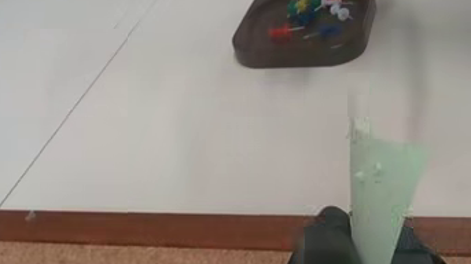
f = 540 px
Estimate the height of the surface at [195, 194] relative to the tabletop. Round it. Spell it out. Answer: Zero inches.
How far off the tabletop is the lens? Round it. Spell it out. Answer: Seven inches.
